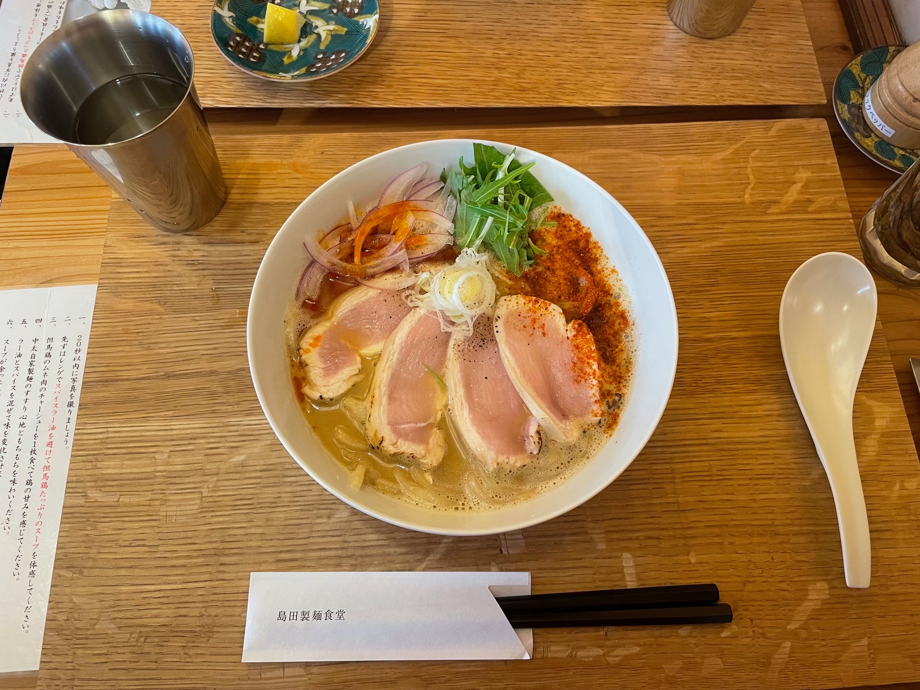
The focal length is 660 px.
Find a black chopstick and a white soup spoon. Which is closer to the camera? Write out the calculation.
Black chopstick: at (625, 616), depth ≈ 28.4 cm
White soup spoon: at (832, 382), depth ≈ 32.2 cm
Depths: 28.4 < 32.2
Answer: black chopstick
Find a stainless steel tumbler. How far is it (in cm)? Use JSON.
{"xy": [130, 113], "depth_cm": 33.2}
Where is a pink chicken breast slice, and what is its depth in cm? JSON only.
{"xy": [488, 402], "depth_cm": 32.0}
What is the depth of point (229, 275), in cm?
34.3
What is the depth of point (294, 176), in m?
0.365
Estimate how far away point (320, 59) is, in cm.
39.1
